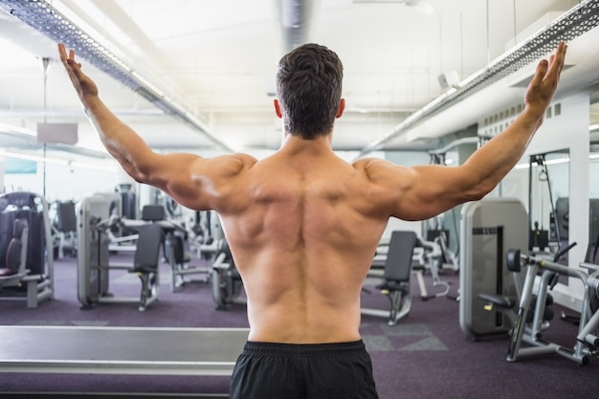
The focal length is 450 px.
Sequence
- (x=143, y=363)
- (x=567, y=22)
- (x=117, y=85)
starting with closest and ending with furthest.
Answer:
(x=143, y=363)
(x=567, y=22)
(x=117, y=85)

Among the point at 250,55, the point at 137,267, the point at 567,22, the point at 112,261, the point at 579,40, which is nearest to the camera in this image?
the point at 567,22

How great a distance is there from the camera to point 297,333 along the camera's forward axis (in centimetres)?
103

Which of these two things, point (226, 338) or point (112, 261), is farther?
point (112, 261)

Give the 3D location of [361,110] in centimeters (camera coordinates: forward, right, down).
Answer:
(802, 111, -160)

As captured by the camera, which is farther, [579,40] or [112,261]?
[112,261]

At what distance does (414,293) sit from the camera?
227 inches

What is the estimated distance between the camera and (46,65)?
5105 millimetres

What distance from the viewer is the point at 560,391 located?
2.77 m

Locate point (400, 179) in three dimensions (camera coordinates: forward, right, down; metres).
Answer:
(1.03, 0.23, -0.05)

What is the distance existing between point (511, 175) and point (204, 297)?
4.77 metres

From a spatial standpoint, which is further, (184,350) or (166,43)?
(166,43)

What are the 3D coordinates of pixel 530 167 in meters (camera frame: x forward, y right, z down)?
(5.67, 2.93, -0.40)

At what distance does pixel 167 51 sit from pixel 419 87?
13.4 feet

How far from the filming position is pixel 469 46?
5.44 m

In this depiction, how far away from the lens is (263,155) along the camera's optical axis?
11.6m

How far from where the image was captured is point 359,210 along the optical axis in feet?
3.41

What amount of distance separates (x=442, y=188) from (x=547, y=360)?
3028mm

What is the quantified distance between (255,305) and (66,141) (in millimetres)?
2585

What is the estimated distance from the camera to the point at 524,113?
1.00 metres

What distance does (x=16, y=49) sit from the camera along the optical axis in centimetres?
514

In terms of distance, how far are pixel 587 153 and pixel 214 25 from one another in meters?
4.15

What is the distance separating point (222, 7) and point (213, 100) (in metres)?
4.44
